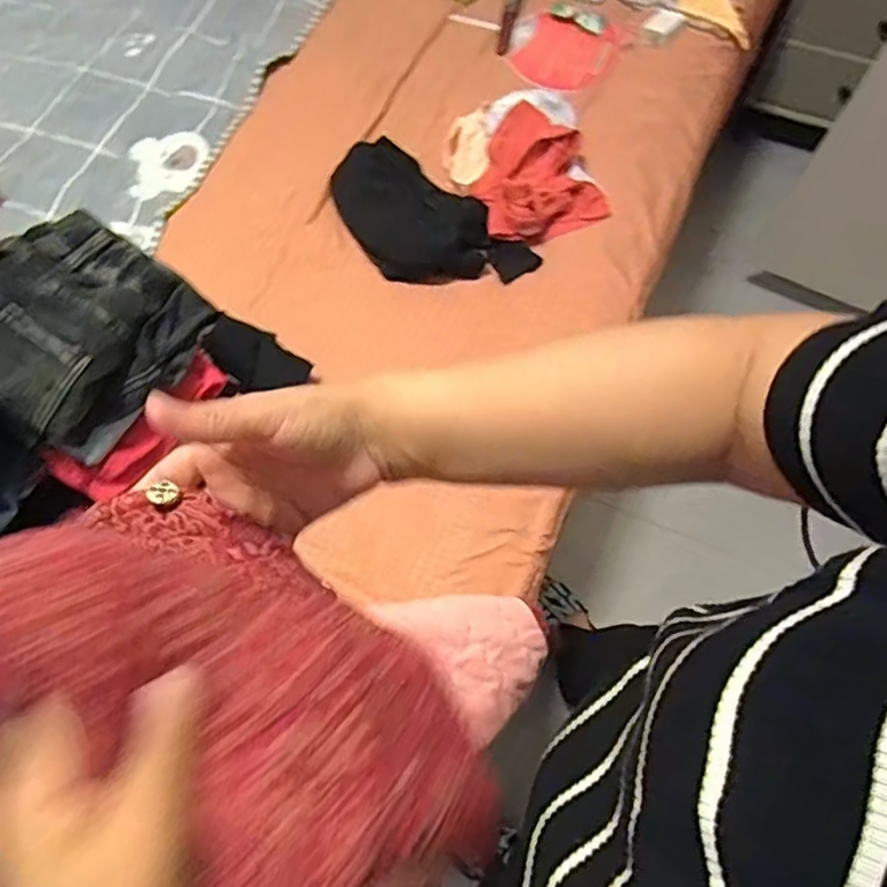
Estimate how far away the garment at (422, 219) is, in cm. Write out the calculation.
Opposite edges: (350, 149), (533, 272)
Real span ~ 34.0 cm
Span in pixels = sqrt((533 - 350)**2 + (272 - 149)**2) = 220 px
Focal length ~ 690 px
Distance from the camera = focal length * real span / span in pixels = 690 * 34.0 / 220 = 106.6 cm
